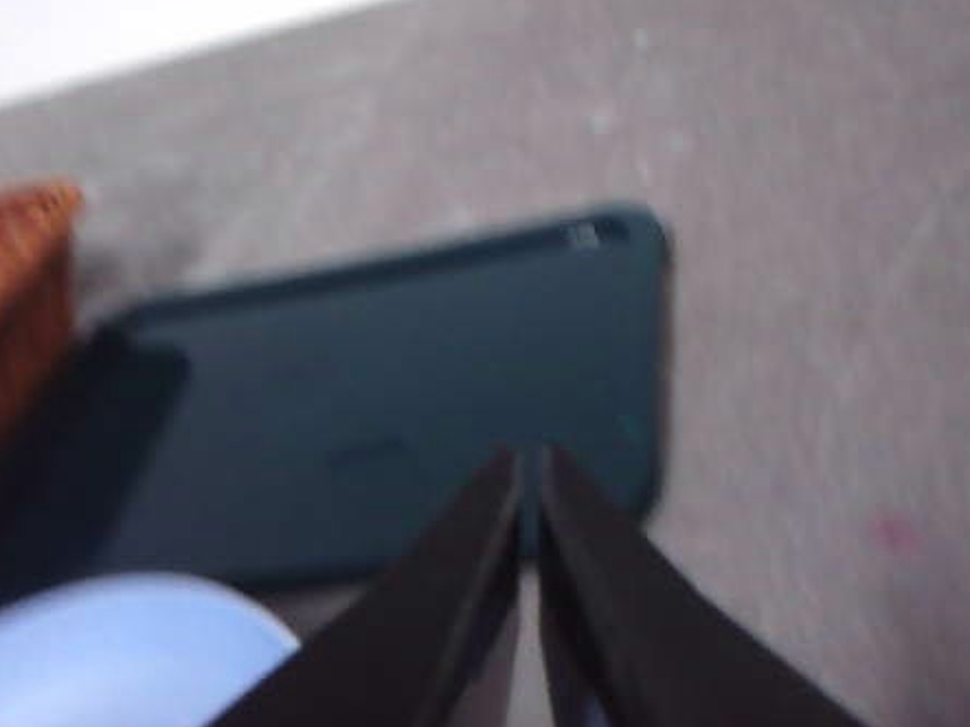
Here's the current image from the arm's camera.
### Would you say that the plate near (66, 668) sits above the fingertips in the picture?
No

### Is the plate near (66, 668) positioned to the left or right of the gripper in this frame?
Left

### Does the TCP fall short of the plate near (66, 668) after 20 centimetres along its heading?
No

